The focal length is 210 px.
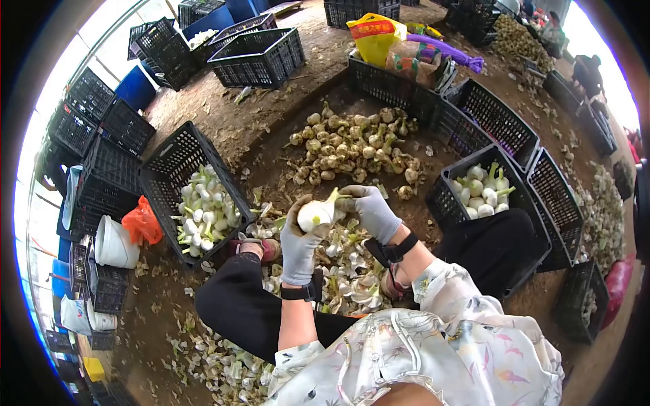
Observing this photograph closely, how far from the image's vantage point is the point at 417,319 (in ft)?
0.919

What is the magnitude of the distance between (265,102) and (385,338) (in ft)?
3.323

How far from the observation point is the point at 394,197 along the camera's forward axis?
0.803 m

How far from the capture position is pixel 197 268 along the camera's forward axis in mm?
783

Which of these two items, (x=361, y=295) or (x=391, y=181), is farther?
(x=391, y=181)

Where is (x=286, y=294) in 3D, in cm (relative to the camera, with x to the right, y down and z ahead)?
(-8.5, 15.0, 35.2)

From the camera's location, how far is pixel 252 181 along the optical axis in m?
0.864

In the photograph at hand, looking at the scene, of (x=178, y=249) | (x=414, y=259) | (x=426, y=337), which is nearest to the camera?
(x=426, y=337)

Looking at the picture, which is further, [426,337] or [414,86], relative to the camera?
[414,86]

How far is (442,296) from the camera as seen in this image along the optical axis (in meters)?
0.307

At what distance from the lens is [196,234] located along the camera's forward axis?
61.2 cm

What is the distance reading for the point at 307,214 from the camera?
0.368 meters

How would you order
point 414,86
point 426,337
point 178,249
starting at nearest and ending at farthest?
point 426,337 → point 178,249 → point 414,86

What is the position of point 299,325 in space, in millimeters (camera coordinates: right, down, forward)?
(-62, 206, 338)

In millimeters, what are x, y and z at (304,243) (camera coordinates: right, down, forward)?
(-49, 52, 344)

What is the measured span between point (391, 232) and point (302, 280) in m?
0.184

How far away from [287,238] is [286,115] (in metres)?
0.700

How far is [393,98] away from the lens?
829 millimetres

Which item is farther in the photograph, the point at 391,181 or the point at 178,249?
the point at 391,181

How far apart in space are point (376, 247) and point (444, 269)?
14.3cm

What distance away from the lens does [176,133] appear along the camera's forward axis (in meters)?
0.523

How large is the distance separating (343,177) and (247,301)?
0.646 meters

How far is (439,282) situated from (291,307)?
0.872ft
